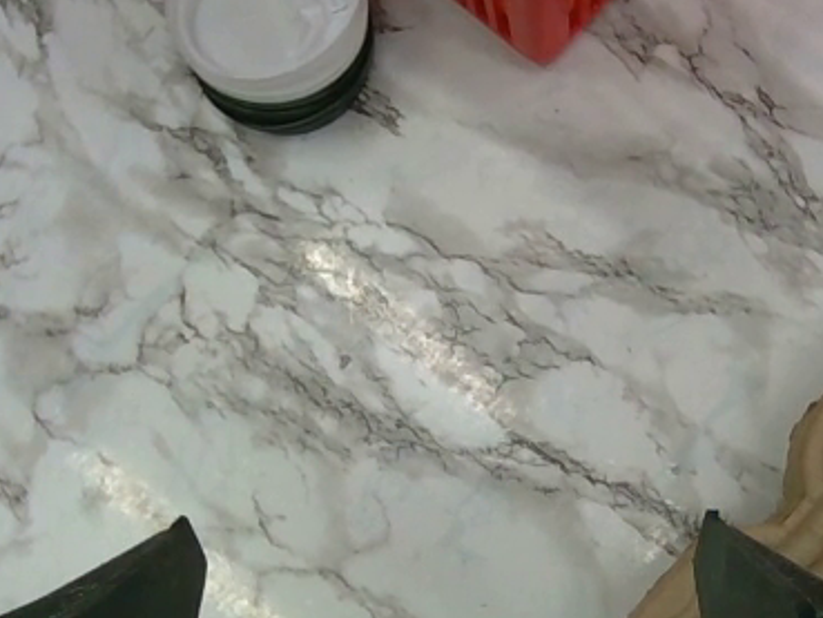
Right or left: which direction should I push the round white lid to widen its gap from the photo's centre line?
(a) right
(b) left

b

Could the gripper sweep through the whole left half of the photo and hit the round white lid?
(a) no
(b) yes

b

